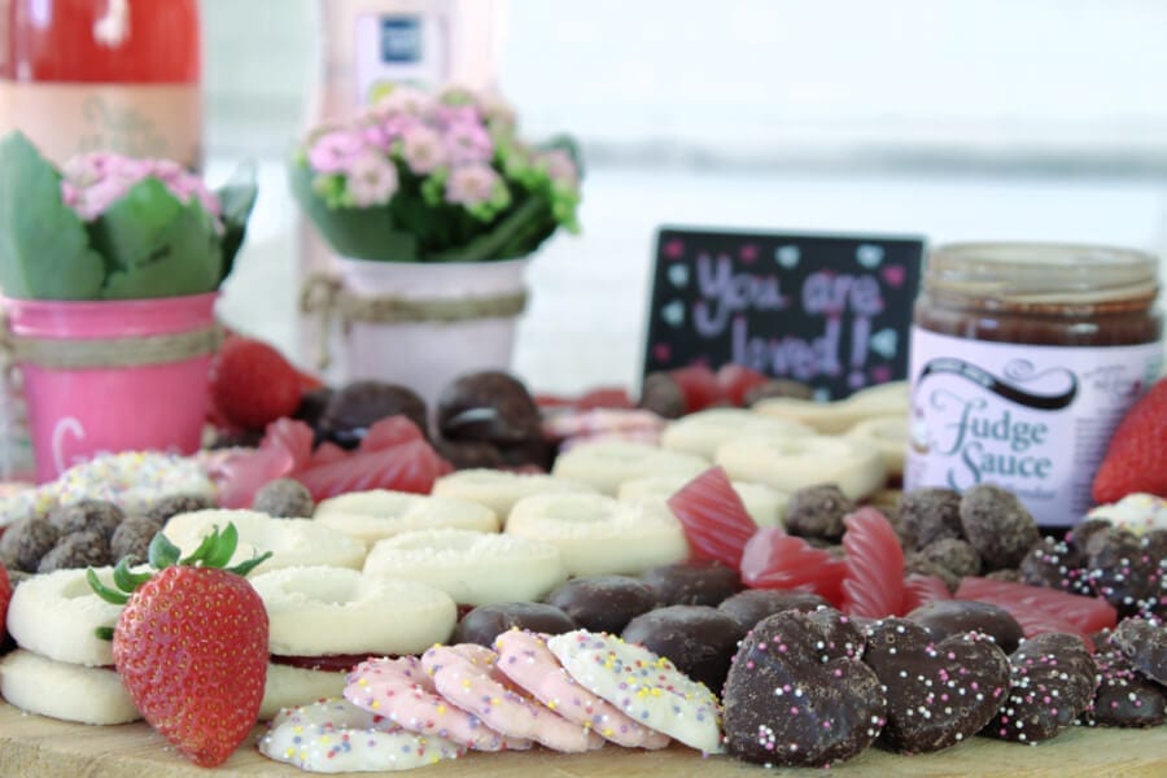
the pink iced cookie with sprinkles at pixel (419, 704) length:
4.2 centimeters
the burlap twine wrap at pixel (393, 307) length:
7.8 centimeters
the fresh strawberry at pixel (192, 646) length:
5.1 centimeters
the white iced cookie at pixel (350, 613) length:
4.4 centimeters
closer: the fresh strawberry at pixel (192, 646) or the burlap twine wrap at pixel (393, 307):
the fresh strawberry
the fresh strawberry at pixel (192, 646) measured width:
3.4 centimeters
